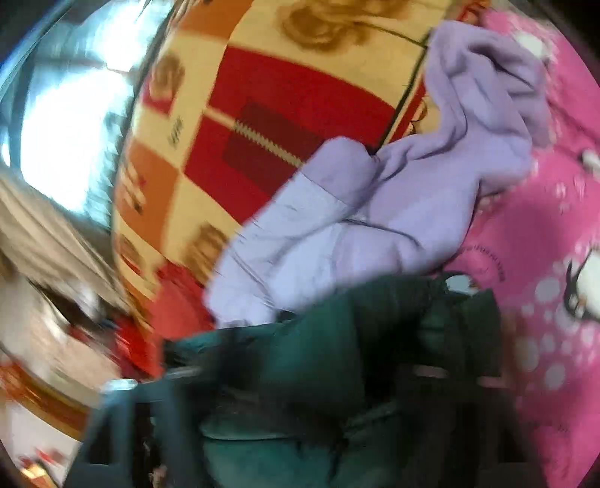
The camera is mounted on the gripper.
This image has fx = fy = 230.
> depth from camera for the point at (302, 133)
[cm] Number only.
26.9
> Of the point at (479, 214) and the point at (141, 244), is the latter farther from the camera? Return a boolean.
true
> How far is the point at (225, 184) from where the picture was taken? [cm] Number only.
35.3
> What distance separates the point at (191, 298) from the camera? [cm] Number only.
49.6
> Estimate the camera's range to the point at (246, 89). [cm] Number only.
26.0
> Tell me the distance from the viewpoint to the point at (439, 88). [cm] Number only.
15.2
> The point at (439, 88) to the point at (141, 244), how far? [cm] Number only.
70.8
